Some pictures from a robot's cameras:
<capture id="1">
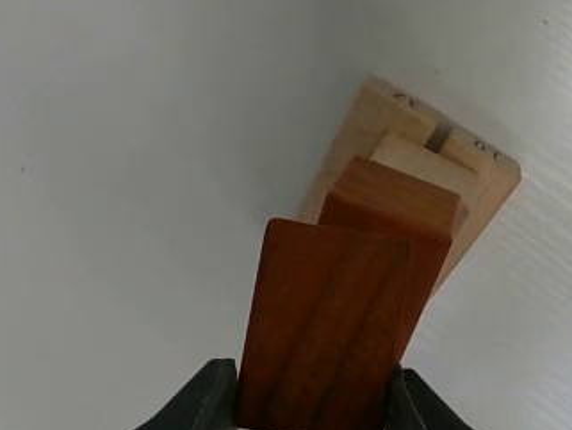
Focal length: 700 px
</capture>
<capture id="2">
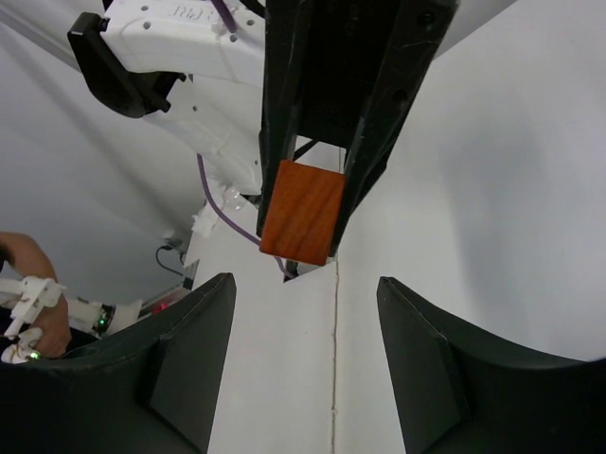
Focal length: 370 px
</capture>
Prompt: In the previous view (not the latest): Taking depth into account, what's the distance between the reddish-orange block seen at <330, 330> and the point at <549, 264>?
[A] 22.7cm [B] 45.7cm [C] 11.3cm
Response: [C] 11.3cm

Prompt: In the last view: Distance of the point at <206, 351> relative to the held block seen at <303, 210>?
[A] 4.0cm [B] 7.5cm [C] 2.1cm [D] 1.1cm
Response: [B] 7.5cm

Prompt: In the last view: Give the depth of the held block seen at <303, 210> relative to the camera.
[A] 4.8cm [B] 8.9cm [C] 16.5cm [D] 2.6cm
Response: [C] 16.5cm

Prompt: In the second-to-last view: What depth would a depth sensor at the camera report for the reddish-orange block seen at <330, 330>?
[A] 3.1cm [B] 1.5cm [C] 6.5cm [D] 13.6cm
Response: [D] 13.6cm

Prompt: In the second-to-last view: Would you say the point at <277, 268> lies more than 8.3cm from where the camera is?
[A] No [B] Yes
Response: [B] Yes

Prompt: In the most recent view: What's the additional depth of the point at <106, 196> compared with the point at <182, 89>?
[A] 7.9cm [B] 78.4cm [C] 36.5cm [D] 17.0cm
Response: [B] 78.4cm

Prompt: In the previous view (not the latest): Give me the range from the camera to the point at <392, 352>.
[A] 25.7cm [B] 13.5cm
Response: [B] 13.5cm

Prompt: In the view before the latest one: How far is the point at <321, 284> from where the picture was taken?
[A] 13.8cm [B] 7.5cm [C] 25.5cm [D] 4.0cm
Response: [A] 13.8cm

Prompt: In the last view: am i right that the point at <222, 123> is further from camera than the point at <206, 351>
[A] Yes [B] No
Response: [A] Yes

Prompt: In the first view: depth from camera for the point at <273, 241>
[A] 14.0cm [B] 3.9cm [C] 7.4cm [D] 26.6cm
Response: [A] 14.0cm

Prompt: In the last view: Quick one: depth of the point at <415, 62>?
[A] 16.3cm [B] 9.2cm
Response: [A] 16.3cm

